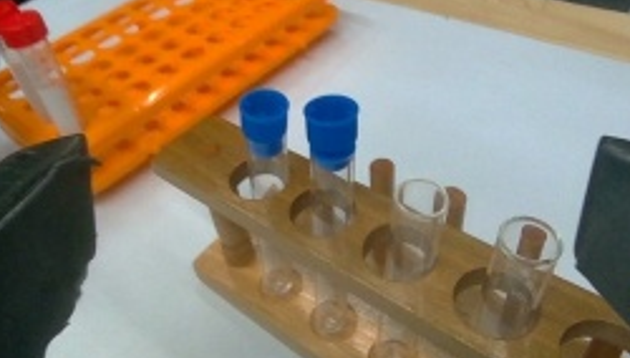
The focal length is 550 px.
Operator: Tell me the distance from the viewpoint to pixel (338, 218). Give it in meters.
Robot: Approximately 0.183 m.
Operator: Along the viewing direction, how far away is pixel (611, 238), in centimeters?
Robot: Approximately 8.5 cm.
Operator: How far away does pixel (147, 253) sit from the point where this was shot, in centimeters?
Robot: Approximately 29.3 cm.
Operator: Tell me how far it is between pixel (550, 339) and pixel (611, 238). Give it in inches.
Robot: Approximately 2.9 in.
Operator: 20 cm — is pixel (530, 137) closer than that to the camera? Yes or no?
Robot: No.
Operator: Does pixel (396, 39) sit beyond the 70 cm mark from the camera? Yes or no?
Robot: No.
